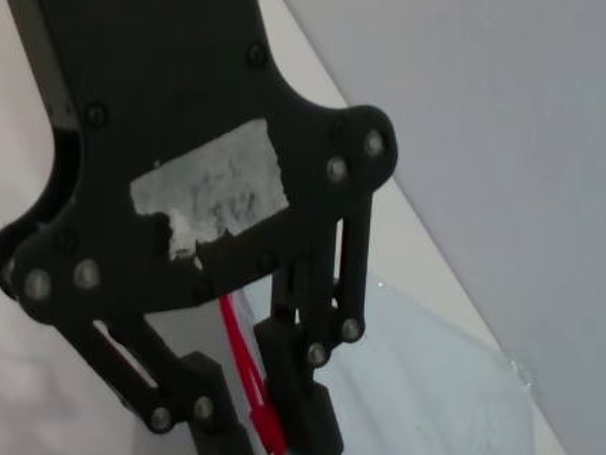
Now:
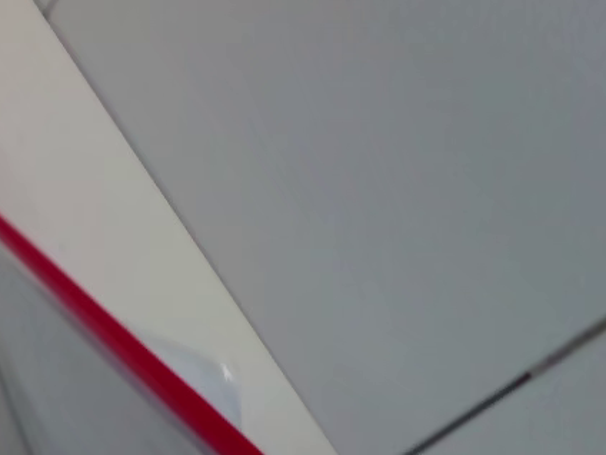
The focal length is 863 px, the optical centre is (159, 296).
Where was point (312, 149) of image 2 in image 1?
[576, 124]
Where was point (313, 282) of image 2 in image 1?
[562, 278]
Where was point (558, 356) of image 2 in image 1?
out of view
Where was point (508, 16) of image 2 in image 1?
out of view
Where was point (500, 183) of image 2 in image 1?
out of view
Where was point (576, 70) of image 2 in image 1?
out of view
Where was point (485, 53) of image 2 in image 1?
out of view
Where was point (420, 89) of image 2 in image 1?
out of view
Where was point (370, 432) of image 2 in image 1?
out of view
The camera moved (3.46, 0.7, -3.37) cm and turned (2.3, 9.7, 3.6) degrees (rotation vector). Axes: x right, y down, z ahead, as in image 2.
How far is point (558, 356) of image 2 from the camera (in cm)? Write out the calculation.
In image 1: out of view, so can't triangulate
Depth ≈ 39.6 cm
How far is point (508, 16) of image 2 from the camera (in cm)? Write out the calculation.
In image 1: out of view, so can't triangulate
Depth ≈ 38.7 cm
